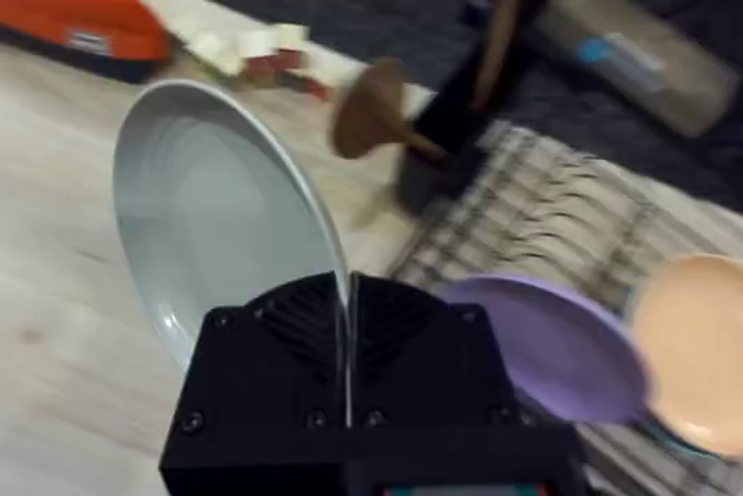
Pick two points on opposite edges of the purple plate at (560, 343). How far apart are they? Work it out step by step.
Physical span ≈ 16.0 cm
Edges: (464, 279), (645, 408)
Span in the image = √((645 - 464)² + (408 - 279)²) = 222 px
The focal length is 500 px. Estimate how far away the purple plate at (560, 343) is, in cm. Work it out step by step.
Depth = focal length · physical span / span in the image = 500 · 16.0 / 222 = 36.0 cm
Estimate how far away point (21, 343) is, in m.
0.44
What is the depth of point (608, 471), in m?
0.47
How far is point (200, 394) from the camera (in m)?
0.12
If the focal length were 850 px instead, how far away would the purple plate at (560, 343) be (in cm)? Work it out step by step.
Depth = focal length · physical span / span in the image = 850 · 16.0 / 222 = 61.3 cm
